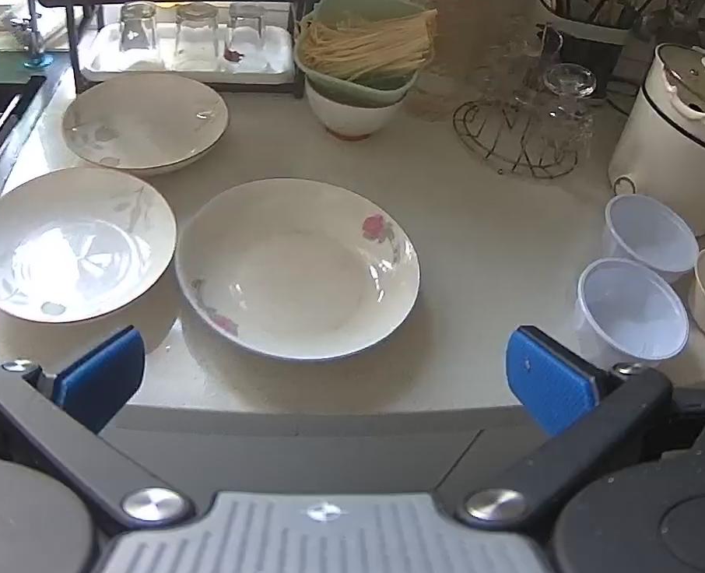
1. Estimate how far from the lens the point at (257, 58) is. A rough figure will do.
approx. 28 inches
2. What's the depth to the point at (215, 459)? A rough figure will do.
approx. 18 inches
3. So how far away from us is the point at (195, 318) in this picture? A rough figure will do.
approx. 19 inches
4. I'd like the distance from the camera to the point at (534, 158). A rough figure will do.
approx. 28 inches
5. Need depth of the point at (518, 0) from the camera. A rough figure will do.
approx. 29 inches
6. Depth to the point at (454, 288), please. A rough figure will do.
approx. 21 inches
7. Roughly how far is the point at (215, 459) from the point at (534, 158) in the actual scene? A rough figure will do.
approx. 20 inches
